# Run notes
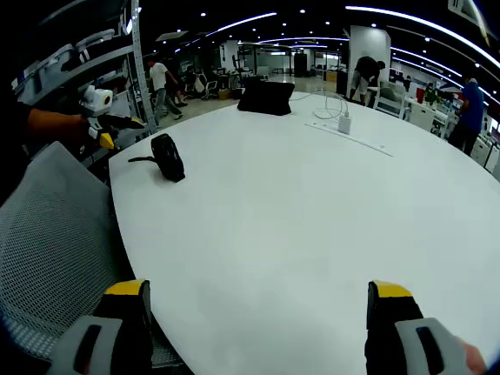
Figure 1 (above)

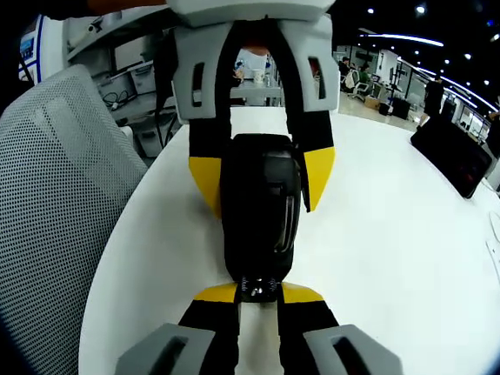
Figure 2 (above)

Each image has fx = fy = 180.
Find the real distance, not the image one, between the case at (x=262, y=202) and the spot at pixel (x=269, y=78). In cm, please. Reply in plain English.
I get 115.5 cm.
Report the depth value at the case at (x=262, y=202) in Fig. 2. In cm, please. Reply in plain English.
9.4 cm from the camera.
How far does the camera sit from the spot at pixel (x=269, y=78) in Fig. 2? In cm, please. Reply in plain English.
It's roughly 101.2 cm from the lens.
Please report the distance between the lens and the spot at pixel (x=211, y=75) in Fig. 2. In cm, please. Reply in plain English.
Depth: 8.9 cm.
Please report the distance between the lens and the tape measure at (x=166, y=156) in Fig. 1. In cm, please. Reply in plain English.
Estimated at 34.2 cm.
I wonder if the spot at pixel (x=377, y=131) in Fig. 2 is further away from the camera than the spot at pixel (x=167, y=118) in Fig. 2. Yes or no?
No.
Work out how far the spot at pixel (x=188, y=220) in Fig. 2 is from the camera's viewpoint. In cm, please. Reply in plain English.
Estimated at 16.9 cm.
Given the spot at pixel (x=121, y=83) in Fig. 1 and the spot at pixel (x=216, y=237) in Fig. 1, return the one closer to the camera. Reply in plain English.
The spot at pixel (x=216, y=237) in Fig. 1 is nearer.
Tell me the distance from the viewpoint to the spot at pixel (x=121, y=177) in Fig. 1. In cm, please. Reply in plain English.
41.1 cm, roughly.
